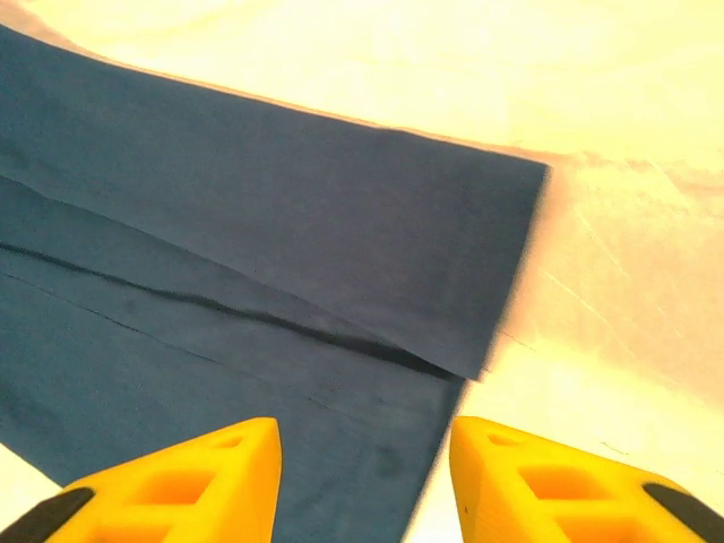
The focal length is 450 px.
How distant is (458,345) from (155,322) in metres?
0.153

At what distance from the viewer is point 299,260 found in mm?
212

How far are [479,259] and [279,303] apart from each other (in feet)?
0.308

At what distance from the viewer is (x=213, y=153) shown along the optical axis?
0.762ft

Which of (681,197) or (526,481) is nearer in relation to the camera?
(526,481)

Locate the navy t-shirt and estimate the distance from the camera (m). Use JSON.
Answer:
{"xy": [249, 249], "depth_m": 0.220}

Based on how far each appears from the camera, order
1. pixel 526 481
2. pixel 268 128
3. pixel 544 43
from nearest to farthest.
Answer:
pixel 526 481 < pixel 544 43 < pixel 268 128

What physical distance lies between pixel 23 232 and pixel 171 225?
4.02 inches

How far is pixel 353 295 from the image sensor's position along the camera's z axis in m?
0.203

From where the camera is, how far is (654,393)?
6.49 inches

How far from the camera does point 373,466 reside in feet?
0.616

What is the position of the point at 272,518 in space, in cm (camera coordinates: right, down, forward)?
(-1.7, 4.9, 8.8)

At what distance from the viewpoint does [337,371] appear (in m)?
0.199

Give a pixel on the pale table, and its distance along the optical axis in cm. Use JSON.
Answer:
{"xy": [634, 283], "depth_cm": 17.2}

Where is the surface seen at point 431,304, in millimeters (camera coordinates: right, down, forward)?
(32, 14, 192)

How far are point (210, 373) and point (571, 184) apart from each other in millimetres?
185

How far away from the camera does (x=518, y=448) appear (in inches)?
2.92

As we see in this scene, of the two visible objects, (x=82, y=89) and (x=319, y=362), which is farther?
(x=82, y=89)

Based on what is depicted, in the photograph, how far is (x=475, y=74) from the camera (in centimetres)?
20.3
